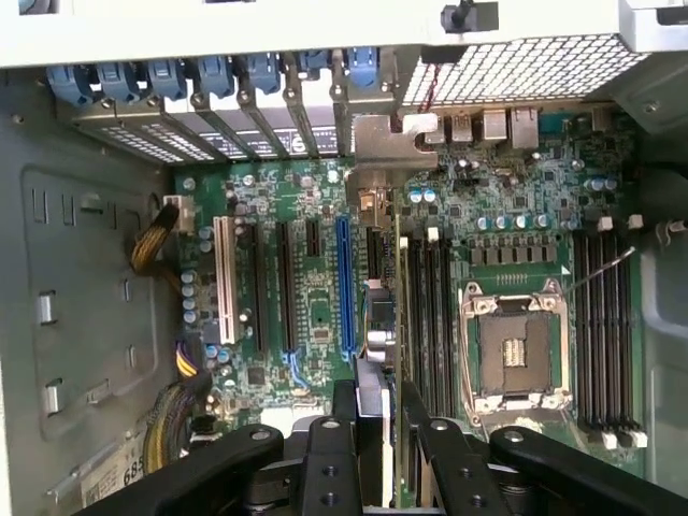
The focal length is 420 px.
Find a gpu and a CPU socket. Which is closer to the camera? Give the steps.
Gpu: at (386, 344), depth ≈ 14.3 cm
CPU socket: at (515, 348), depth ≈ 29.4 cm
Comparison: 14.3 < 29.4
Answer: gpu
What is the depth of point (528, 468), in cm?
9.3
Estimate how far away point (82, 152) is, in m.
0.205
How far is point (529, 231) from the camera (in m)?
0.293
